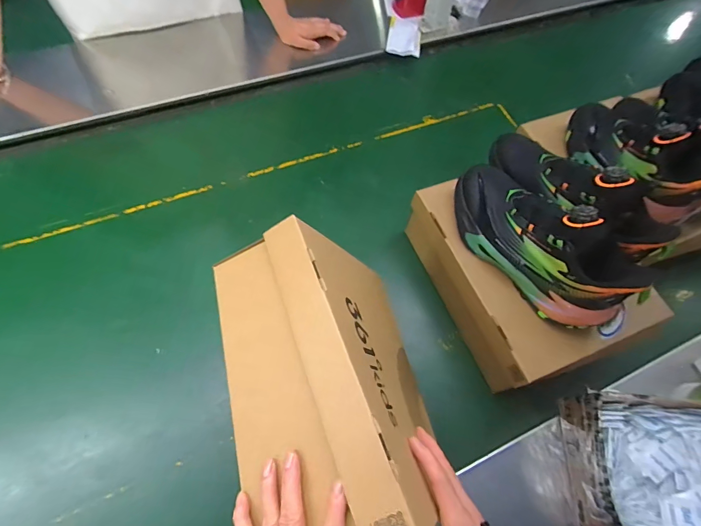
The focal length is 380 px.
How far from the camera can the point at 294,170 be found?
0.742m

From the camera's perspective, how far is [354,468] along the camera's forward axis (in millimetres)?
288

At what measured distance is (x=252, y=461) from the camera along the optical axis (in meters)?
0.340

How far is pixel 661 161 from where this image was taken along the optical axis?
528 mm

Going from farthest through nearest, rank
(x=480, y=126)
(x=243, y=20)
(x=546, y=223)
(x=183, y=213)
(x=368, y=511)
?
(x=243, y=20), (x=480, y=126), (x=183, y=213), (x=546, y=223), (x=368, y=511)

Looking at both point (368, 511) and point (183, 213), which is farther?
point (183, 213)

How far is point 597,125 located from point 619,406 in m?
0.426

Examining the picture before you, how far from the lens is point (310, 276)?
0.356 meters

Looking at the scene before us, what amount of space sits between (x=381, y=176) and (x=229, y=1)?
0.573 meters

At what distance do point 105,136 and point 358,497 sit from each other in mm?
812

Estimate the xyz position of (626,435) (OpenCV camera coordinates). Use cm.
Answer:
(35.4, 22.1, 48.5)

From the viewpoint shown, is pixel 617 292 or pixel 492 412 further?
pixel 492 412

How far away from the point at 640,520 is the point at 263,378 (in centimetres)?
43.3

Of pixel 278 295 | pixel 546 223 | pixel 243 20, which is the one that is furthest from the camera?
pixel 243 20

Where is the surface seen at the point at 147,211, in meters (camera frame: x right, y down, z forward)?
(-0.366, -0.092, 0.682)

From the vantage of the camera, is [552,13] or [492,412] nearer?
[492,412]

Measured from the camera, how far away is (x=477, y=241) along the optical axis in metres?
0.533

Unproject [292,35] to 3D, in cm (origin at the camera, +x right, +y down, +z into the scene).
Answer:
(-13.1, -51.7, 85.9)

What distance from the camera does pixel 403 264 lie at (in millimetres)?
679

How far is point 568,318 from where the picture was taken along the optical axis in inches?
18.92

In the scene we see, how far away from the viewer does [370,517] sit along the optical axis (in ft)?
0.893

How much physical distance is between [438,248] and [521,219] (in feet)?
0.456

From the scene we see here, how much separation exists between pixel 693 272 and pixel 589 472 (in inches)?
19.45
